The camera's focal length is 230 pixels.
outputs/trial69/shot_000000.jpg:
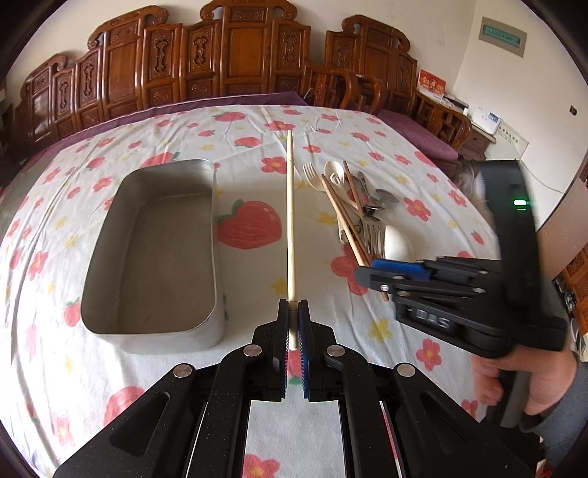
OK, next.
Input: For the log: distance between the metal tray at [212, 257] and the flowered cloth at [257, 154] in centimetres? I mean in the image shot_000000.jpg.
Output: Around 26.0cm
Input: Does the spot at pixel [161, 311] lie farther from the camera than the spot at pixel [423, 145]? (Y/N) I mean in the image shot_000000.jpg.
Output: N
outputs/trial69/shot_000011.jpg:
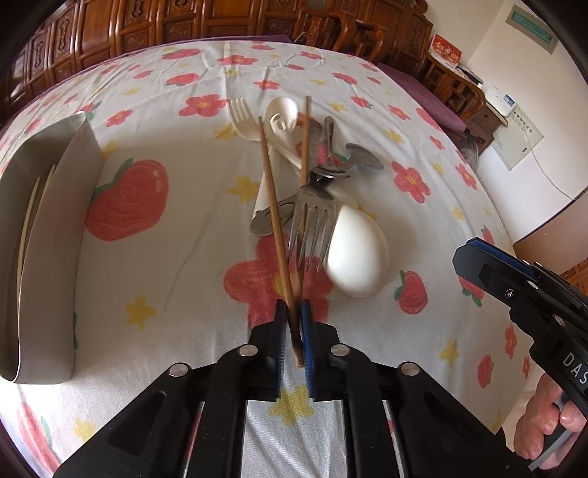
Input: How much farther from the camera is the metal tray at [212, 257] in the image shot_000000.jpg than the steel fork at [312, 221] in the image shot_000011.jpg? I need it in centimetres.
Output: 2.9cm
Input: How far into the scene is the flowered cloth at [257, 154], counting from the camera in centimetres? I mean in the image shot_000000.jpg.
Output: Around 36.2cm
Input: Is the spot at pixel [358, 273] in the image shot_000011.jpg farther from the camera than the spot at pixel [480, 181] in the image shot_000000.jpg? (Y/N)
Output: N
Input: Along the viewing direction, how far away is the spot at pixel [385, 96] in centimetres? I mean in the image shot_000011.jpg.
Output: Around 32.4cm
